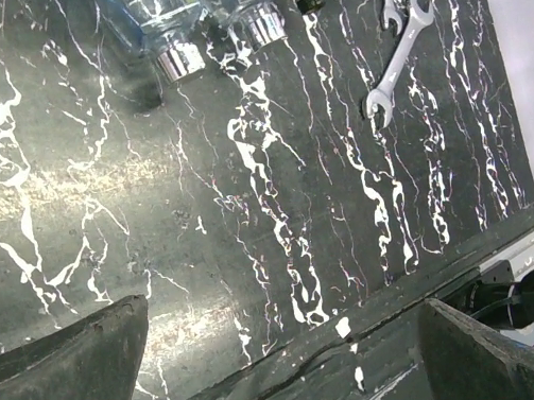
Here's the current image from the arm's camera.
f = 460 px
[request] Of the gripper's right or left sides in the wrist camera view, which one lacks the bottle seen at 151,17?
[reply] right
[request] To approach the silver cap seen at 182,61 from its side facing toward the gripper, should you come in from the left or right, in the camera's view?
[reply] right
